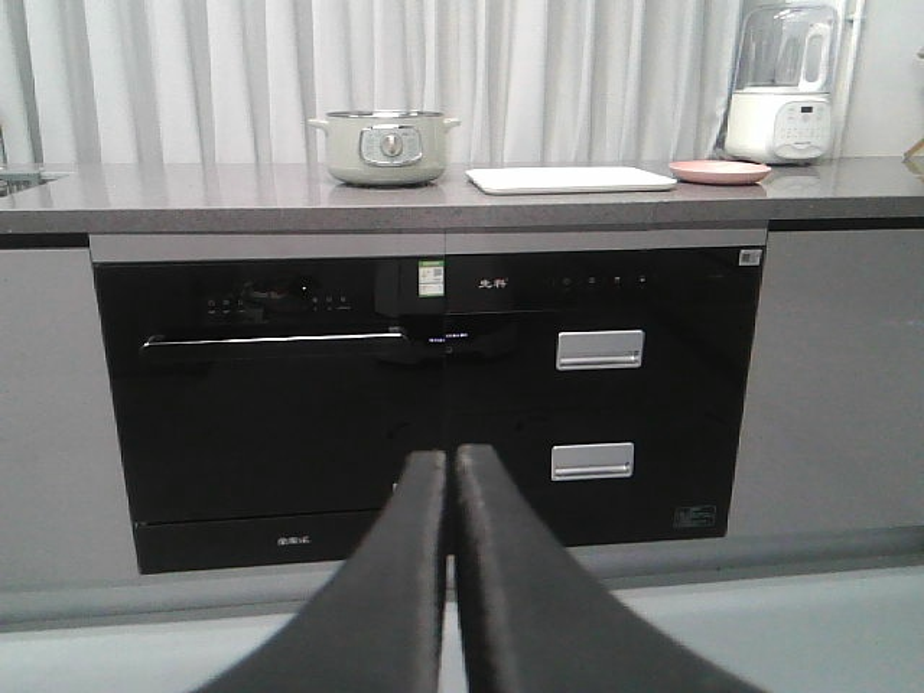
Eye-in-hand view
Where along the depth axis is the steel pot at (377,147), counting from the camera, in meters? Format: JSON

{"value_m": 1.33}

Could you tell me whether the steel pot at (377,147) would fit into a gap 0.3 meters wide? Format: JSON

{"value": true}

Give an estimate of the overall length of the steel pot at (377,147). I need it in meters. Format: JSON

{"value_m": 0.23}

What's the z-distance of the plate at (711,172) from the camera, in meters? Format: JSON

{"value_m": 1.40}

